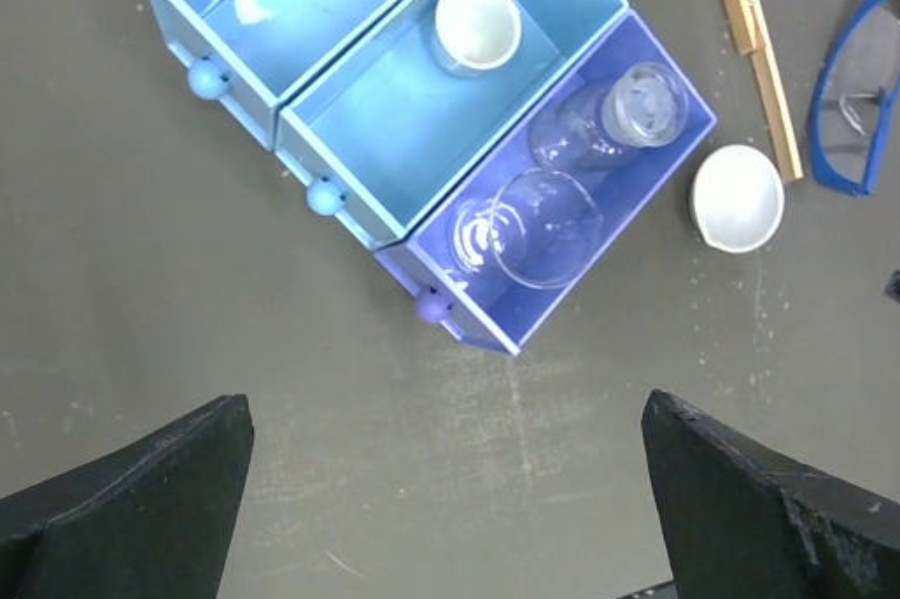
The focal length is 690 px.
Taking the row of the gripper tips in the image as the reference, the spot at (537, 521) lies below it.
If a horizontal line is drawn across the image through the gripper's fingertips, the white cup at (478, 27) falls above it.
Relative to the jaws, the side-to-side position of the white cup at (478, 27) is 1.6 cm right.
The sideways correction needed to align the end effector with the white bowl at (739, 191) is 18.3 cm right.
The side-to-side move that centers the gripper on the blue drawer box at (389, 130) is 3.1 cm left.
